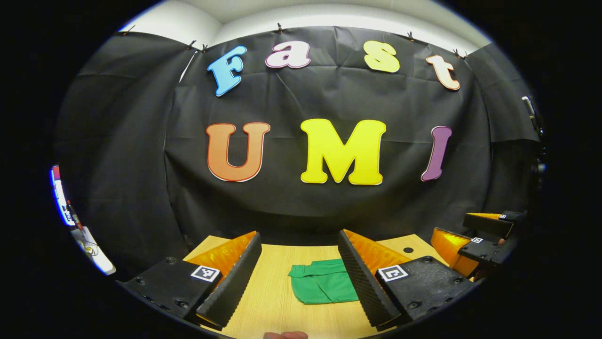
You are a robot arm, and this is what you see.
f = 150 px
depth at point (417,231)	21.2 inches.
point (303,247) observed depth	21.8 inches.
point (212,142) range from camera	21.4 inches.
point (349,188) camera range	21.3 inches.
